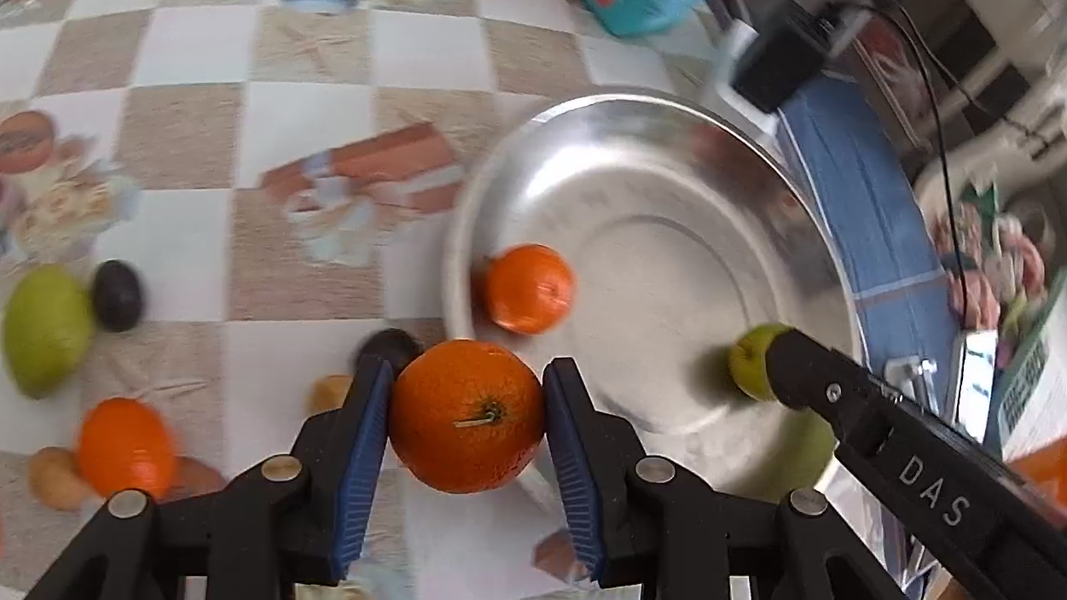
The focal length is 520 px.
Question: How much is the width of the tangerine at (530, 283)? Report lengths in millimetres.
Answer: ~36mm.

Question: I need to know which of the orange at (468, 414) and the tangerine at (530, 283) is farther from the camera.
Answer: The tangerine.

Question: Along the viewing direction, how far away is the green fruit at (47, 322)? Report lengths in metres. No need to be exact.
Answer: ~0.14m.

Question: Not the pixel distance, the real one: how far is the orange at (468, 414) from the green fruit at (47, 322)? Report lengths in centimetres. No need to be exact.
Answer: ~16cm.

